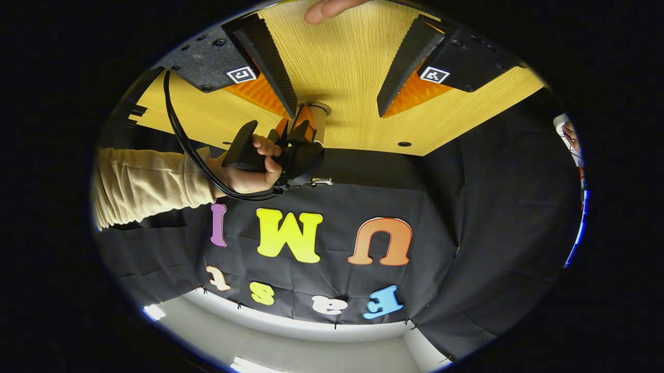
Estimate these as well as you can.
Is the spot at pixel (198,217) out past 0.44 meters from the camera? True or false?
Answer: true
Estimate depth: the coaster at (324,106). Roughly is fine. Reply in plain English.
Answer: From where the picture was taken, the coaster at (324,106) is about 0.36 meters away.
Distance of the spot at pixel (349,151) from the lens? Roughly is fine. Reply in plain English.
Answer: In this image, the depth of the spot at pixel (349,151) is roughly 0.75 meters.
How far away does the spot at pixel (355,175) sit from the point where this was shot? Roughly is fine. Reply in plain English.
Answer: In camera coordinates, the spot at pixel (355,175) has a depth of 0.73 meters.
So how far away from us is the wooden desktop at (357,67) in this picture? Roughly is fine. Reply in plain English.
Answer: The camera is separated from the wooden desktop at (357,67) by 0.21 meters.
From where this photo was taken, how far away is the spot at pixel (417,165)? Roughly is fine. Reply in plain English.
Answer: In this image, the depth of the spot at pixel (417,165) is roughly 0.69 meters.
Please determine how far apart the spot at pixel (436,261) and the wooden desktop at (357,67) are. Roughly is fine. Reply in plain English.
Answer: Measured point to point, the spot at pixel (436,261) and the wooden desktop at (357,67) are 0.90 meters apart.
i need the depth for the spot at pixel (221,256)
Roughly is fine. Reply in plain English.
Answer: The scene depth at the spot at pixel (221,256) is 0.79 meters.
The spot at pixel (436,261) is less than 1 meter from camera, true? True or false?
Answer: true
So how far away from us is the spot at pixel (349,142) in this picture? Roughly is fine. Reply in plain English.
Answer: The estimated depth of the spot at pixel (349,142) from the camera is 0.65 meters.
